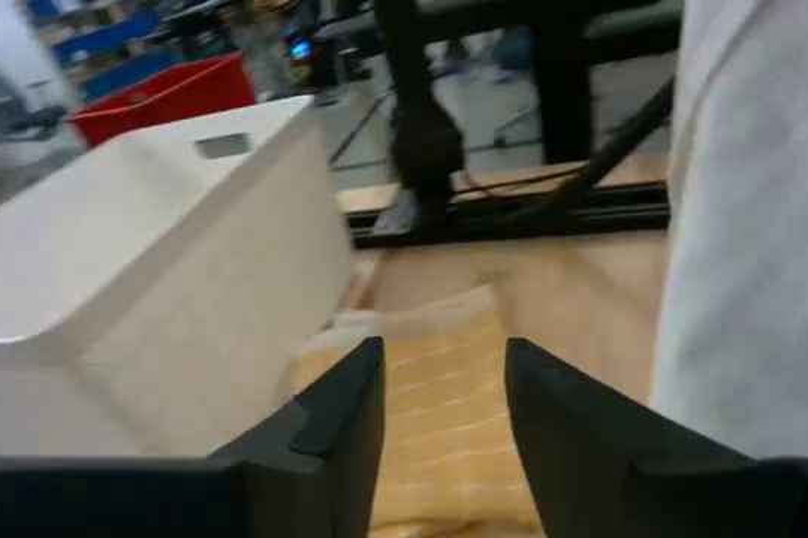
Vertical end effector aim correction toward the mustard-yellow grid-patterned cloth at [452, 484] (wrist cam): down
the mustard-yellow grid-patterned cloth at [452, 484] offset from the jaw tips along pointing direction: 16.7 centimeters
the mustard-yellow grid-patterned cloth at [452, 484] lateral offset from the jaws: right by 2.4 centimeters
